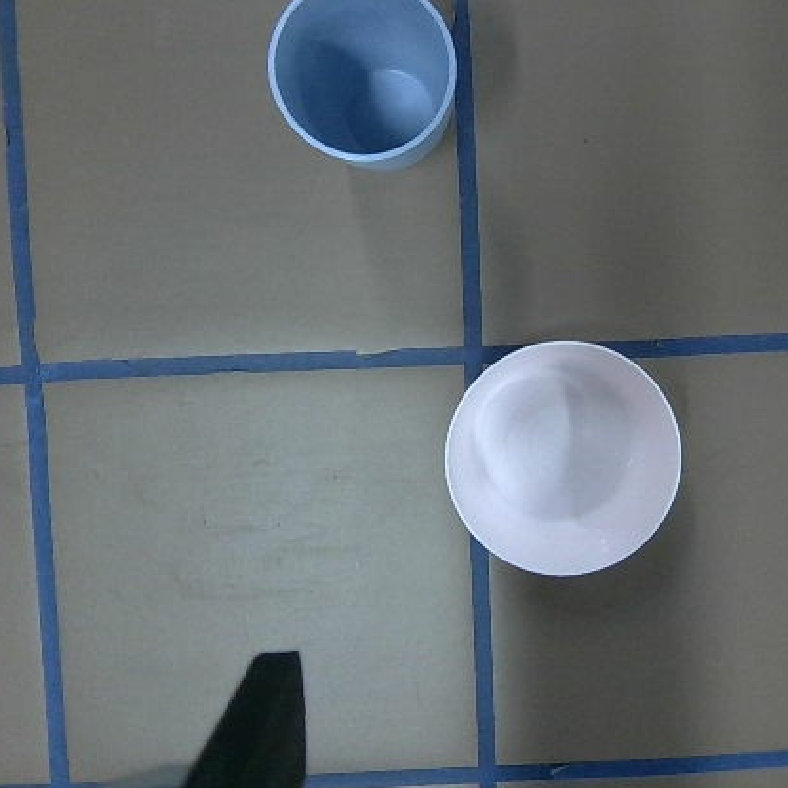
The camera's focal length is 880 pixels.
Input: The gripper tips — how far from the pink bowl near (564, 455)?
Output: Approx. 0.326 metres
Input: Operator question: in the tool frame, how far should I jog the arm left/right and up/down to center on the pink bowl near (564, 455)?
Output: Right 0.021 metres / down 0.037 metres
